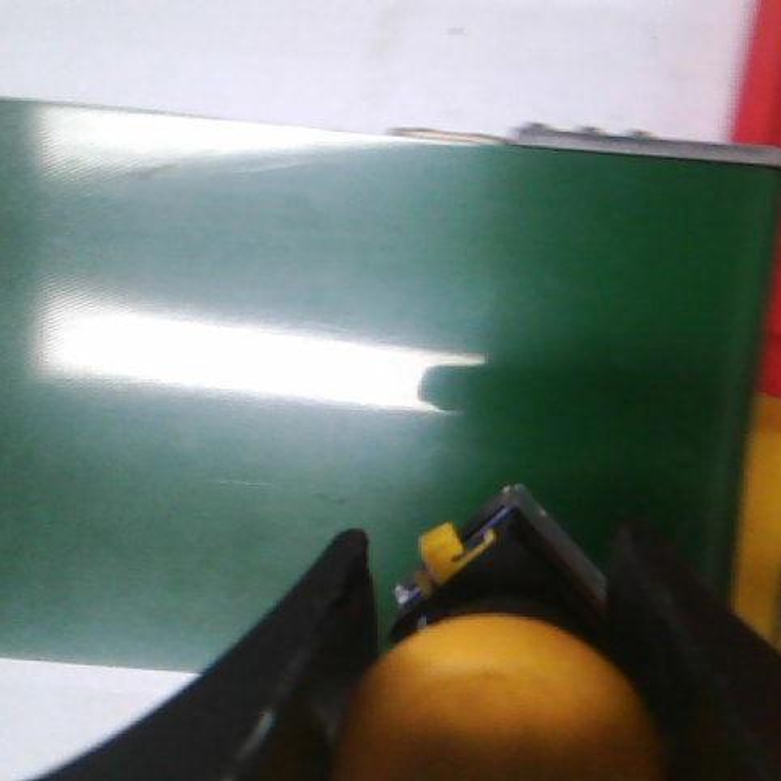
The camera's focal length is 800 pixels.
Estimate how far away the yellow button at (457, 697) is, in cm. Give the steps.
Real size ≈ 3.0 cm
Endpoints: (355, 697), (637, 697)
Apparent size = 637 - 355 = 282 px
Distance from the camera = focal length * real size / apparent size = 800 * 3.0 / 282 = 8.5 cm
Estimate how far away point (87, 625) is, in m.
0.216
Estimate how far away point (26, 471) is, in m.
0.216
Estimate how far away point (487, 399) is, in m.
0.215
